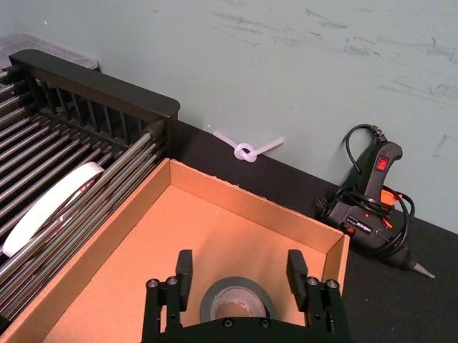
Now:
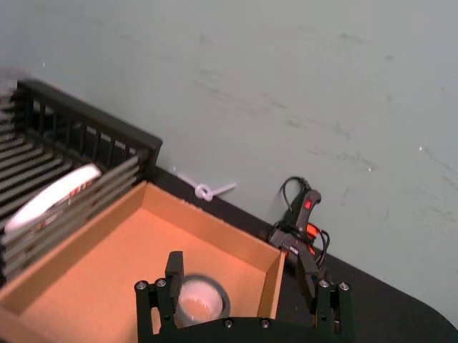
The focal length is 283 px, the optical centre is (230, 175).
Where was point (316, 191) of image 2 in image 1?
[395, 143]
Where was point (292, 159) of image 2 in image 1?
[357, 102]
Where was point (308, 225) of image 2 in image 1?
[383, 191]
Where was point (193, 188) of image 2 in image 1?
[232, 148]
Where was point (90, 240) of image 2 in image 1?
[110, 242]
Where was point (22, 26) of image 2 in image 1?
out of view
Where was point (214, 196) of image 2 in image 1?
[258, 155]
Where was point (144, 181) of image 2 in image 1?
[165, 159]
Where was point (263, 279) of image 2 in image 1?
[323, 263]
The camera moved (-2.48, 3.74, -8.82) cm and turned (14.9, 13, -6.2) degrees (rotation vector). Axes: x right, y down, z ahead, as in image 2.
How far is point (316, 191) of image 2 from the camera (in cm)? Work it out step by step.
Same point in image 1: (395, 143)
Lens distortion: small
With the camera's turn undone = (395, 143) rotated by (-14.9, -13, 6.2) degrees = (317, 230)
Shift in y = 230 - 191 = 39 px
Pixels from centre = 230 - 175 = 55 px
Depth = (focal length * move down - pixels from centre * move ahead) / shift = (283 * 3.74 - 55 * (-8.82)) / 39 = (1058.42 - (-485.1)) / 39 = 1543.52 / 39 = 39.6 cm
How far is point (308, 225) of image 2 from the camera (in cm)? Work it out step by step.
Same point in image 1: (383, 191)
Lens distortion: small
With the camera's turn undone = (383, 191) rotated by (-14.9, -13, 6.2) degrees = (307, 276)
Shift in y = 276 - 225 = 51 px
Pixels from centre = 276 - 175 = 101 px
Depth = (focal length * move down - pixels from centre * move ahead) / shift = (283 * 3.74 - 101 * (-8.82)) / 51 = (1058.42 - (-890.82)) / 51 = 1949.24 / 51 = 38.2 cm
